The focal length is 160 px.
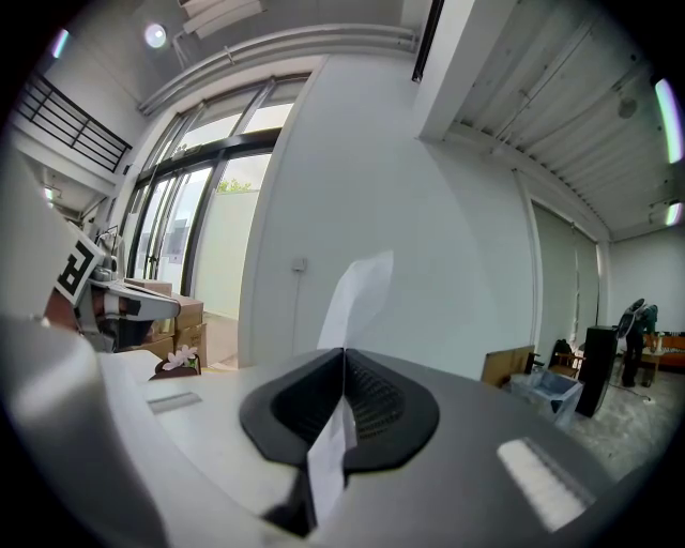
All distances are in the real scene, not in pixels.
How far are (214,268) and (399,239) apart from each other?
5.461 ft

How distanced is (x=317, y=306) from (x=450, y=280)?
0.847 m

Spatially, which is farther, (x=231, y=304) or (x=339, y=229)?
(x=231, y=304)

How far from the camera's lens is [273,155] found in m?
1.048

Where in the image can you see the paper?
(359,288)

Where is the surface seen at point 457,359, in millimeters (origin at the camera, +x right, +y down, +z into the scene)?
(748, 586, 871)

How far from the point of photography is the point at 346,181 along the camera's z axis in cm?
101.4

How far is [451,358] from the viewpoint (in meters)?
0.874

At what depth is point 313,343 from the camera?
2.971 ft

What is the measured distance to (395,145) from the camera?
1.045 meters

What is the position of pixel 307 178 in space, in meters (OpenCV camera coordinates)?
(-0.261, -0.650, 1.026)

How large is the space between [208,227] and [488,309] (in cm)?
261.7

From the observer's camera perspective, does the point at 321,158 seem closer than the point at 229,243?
Yes

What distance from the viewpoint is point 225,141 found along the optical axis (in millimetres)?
1323

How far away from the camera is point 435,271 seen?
93.7 cm

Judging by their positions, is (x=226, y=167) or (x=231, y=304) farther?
(x=226, y=167)

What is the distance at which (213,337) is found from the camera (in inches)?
49.80

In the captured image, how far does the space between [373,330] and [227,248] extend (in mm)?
1466
